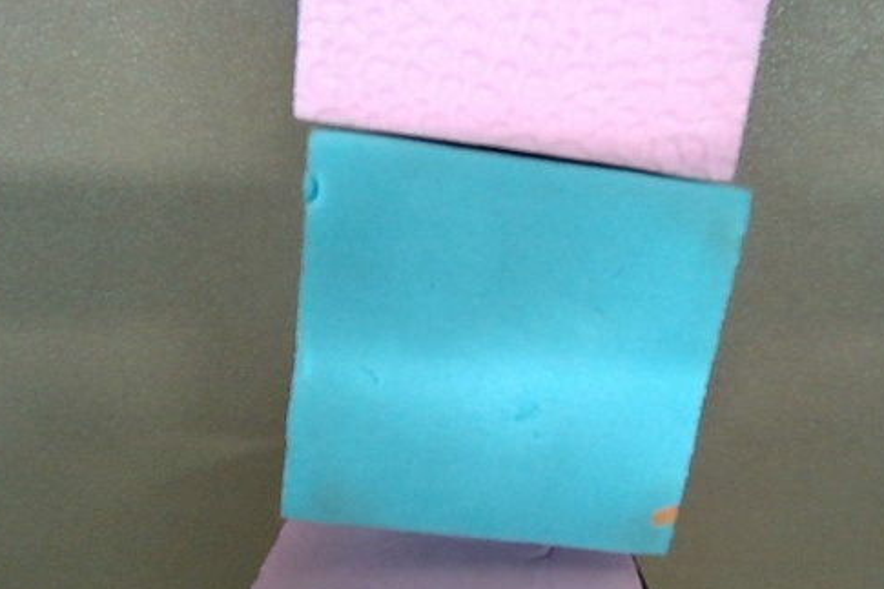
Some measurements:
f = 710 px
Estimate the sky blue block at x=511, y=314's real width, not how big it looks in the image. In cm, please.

The sky blue block at x=511, y=314 is roughly 5.9 centimeters across.

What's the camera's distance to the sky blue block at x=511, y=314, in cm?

From the lens, the sky blue block at x=511, y=314 is about 10.0 centimeters away.

